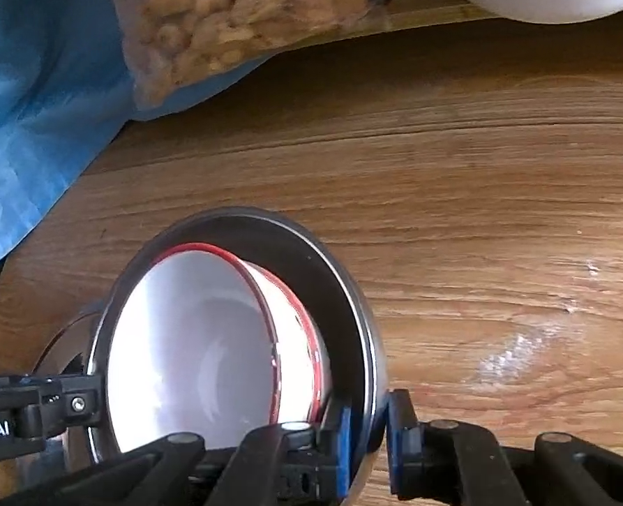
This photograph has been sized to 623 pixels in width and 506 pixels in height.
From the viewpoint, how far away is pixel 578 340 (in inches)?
8.08

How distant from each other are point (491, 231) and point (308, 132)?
0.150 m

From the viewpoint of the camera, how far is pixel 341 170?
315 mm

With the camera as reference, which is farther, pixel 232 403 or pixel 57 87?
pixel 57 87

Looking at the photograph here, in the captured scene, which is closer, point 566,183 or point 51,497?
point 51,497

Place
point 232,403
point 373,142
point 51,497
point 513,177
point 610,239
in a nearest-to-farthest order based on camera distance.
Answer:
point 51,497
point 232,403
point 610,239
point 513,177
point 373,142

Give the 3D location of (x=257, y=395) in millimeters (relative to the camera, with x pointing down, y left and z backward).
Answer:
(44, 17, -157)

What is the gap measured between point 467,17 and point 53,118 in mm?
383

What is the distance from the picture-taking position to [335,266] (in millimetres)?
147

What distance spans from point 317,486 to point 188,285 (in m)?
0.089

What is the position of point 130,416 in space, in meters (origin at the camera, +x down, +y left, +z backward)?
(0.058, 0.066, -0.171)

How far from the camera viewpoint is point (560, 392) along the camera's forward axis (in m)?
0.200

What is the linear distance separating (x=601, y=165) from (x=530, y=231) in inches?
2.15

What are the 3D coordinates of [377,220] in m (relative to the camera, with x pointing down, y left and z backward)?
(-0.018, -0.037, -0.286)

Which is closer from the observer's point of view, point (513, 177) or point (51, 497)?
point (51, 497)

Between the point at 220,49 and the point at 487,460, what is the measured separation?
248mm

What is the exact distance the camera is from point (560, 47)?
27.8 cm

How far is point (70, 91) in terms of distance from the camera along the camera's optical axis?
0.415 metres

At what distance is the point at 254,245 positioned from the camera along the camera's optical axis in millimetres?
161

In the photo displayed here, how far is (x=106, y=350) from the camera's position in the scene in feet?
0.594

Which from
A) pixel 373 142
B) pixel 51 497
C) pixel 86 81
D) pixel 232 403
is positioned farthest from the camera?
pixel 86 81

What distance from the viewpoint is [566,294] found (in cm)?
21.7

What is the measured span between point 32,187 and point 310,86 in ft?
1.026
